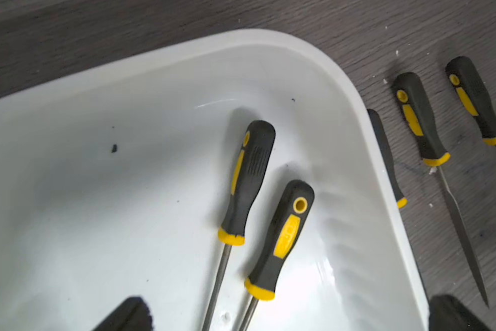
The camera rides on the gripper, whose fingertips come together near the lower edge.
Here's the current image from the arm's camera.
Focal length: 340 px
Do you know how far the fingertips are from the shallow white plastic storage box located at (251,37)? I need it in millimetres. Answer in JSON.
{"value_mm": 86}
40 millimeters forward along the gripper axis — would that still leave it short of the inner file located at (244,183)? Answer in JSON.
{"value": true}
how far r the fingers from the outer file located at (280,240)
I need it in millimetres. Answer in JSON.
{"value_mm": 80}
left shift needed to align gripper with the inner file located at (244,183)? Answer in JSON.
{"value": true}
